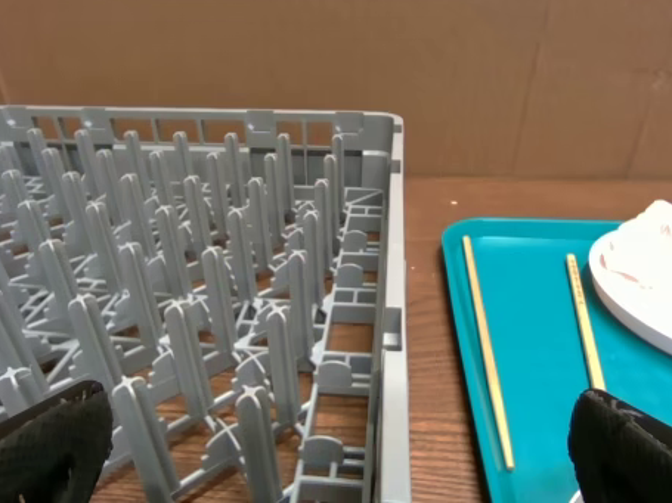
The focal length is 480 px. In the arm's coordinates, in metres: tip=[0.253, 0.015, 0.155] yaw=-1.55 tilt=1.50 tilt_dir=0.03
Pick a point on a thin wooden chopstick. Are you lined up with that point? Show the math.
Thin wooden chopstick: at (467, 242)
Spot straight below the gripper: below the picture
Error right in the picture ~ 0.115 m
Error up in the picture ~ 0.321 m
Picture right, in the arm's axes = (cos(yaw), sin(yaw)) = (cos(-1.55), sin(-1.55)) = (0.021, -1.000)
Picture up, in the arm's axes = (-sin(yaw), cos(yaw)) = (1.000, 0.021)
Move = error right * picture right + error up * picture up = 0.115 * (0.021, -1.000) + 0.321 * (1.000, 0.021) = (0.323, -0.108) m
Target = tip + move = (0.253, 0.015) + (0.323, -0.108) = (0.576, -0.093) m
Distance to move = sqrt(0.323**2 + (-0.108)**2) = 0.341 m
Lined up (within 0.02 m)? 0.341 >= 0.02, so no
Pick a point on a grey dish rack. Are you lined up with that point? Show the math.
Grey dish rack: at (129, 201)
Spot straight below the gripper: below the picture
Error right in the picture ~ -0.181 m
Error up in the picture ~ 0.298 m
Picture right, in the arm's axes = (cos(yaw), sin(yaw)) = (cos(-1.55), sin(-1.55)) = (0.021, -1.000)
Picture up, in the arm's axes = (-sin(yaw), cos(yaw)) = (1.000, 0.021)
Move = error right * picture right + error up * picture up = -0.181 * (0.021, -1.000) + 0.298 * (1.000, 0.021) = (0.294, 0.187) m
Target = tip + move = (0.253, 0.015) + (0.294, 0.187) = (0.547, 0.202) m
Distance to move = sqrt(0.294**2 + 0.187**2) = 0.348 m
Lined up (within 0.02 m)? 0.348 >= 0.02, so no
